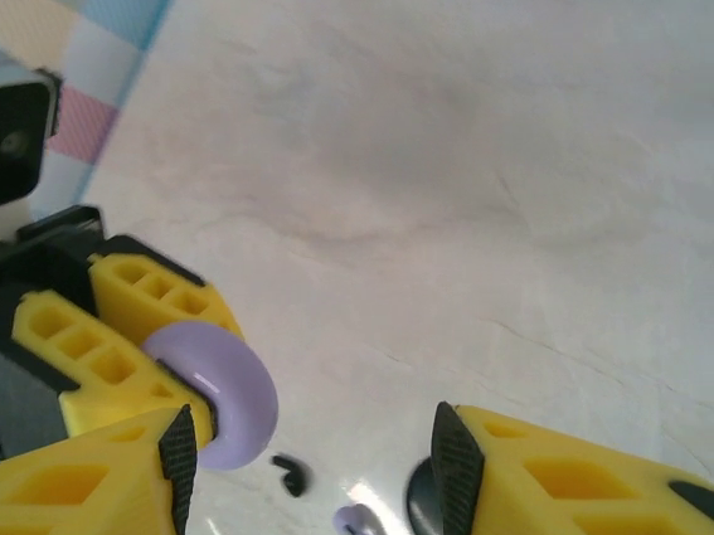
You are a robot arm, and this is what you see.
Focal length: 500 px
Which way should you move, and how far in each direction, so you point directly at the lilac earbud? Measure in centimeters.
right 2.4 centimetres, down 18.2 centimetres
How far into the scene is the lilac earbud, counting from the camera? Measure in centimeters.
around 27.1 centimetres
